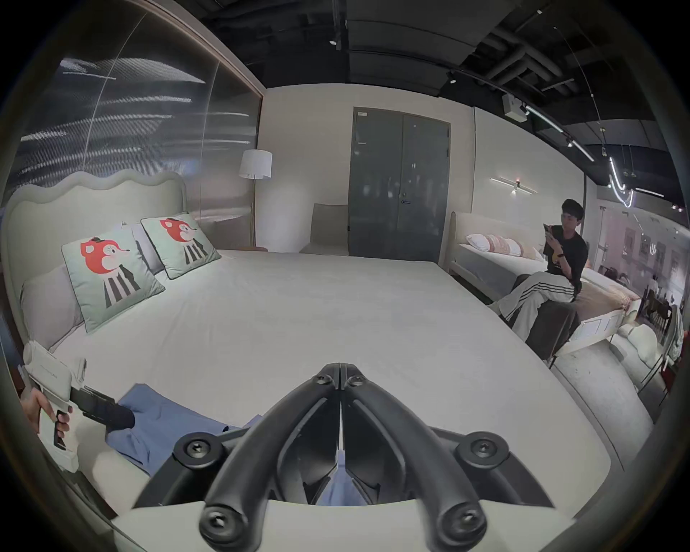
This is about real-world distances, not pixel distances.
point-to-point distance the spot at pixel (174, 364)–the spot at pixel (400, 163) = 3.045 metres
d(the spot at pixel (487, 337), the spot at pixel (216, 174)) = 2.539 metres
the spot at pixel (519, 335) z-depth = 1.038 metres
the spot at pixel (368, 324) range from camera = 0.594 metres
